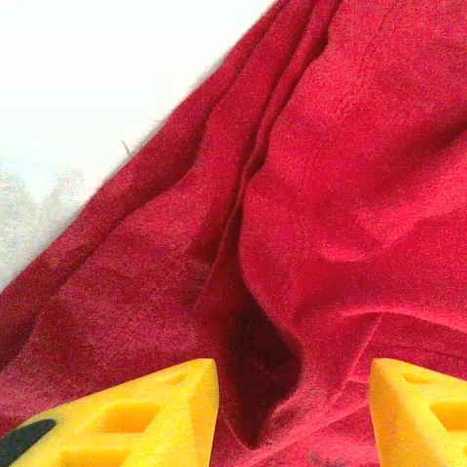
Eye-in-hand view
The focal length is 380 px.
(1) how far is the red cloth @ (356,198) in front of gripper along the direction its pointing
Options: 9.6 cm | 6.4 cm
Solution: 6.4 cm
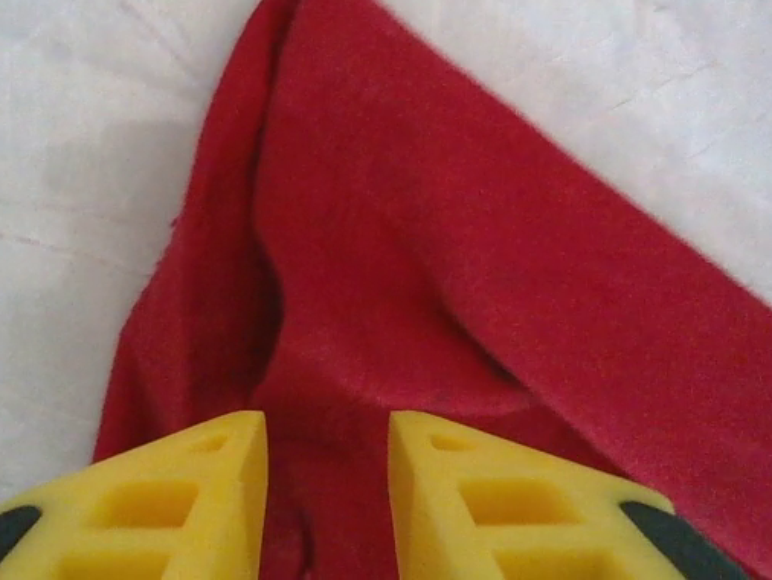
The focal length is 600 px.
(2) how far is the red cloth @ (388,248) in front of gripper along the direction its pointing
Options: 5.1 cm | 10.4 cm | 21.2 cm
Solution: 5.1 cm
